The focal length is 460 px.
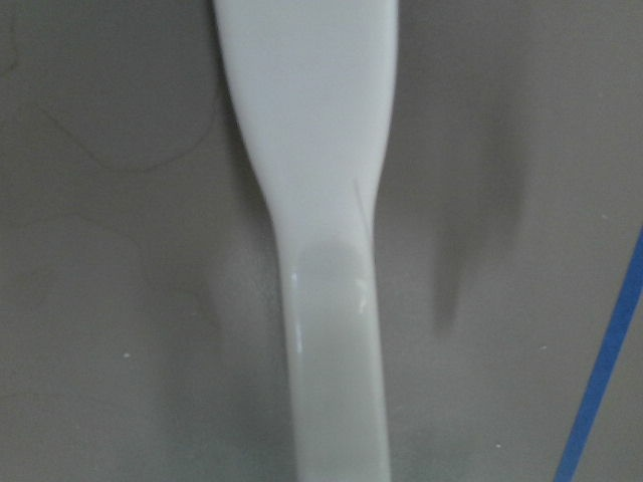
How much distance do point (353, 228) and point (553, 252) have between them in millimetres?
100

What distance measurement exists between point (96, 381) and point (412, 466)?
14.7cm

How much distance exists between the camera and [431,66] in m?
0.154

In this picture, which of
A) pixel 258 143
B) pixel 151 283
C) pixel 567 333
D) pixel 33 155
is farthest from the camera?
pixel 567 333

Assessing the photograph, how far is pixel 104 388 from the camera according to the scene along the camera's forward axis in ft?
0.613

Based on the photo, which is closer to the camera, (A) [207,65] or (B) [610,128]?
(A) [207,65]

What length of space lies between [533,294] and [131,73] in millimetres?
172

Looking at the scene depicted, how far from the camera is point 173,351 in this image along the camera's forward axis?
0.603 ft

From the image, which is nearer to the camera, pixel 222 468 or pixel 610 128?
pixel 610 128

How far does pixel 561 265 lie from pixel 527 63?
0.082 meters

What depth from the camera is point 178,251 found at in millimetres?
169

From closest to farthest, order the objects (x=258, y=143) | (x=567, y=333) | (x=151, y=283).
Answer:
(x=258, y=143)
(x=151, y=283)
(x=567, y=333)

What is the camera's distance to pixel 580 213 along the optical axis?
0.181 m

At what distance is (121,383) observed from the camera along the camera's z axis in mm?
187

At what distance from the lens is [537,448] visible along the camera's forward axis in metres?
0.226

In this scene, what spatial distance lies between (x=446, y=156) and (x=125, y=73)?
0.362 feet

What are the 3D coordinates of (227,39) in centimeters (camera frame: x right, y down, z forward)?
(-2.6, -5.5, 12.7)

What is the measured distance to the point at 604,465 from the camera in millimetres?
236

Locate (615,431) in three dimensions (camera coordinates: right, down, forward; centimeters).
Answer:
(14.4, 9.5, 22.8)

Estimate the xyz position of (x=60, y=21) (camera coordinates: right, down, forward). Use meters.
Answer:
(-0.078, -0.065, 0.138)

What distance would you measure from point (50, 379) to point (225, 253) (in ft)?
0.289

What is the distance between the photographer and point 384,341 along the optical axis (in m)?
0.193

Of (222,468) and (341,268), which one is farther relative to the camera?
(222,468)
